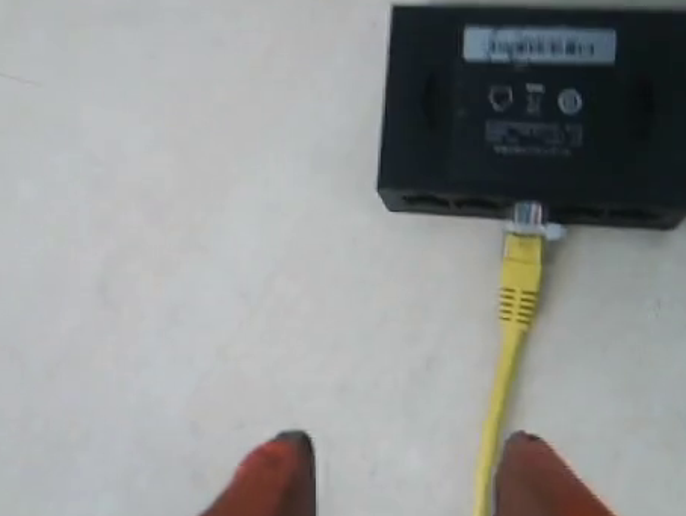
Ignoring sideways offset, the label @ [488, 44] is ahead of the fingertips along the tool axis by 0.110 m.
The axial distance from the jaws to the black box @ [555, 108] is 0.100 m.
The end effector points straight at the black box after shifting 0.038 m right and 0.047 m up.
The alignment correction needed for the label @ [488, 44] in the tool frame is 0.021 m right and 0.062 m up.
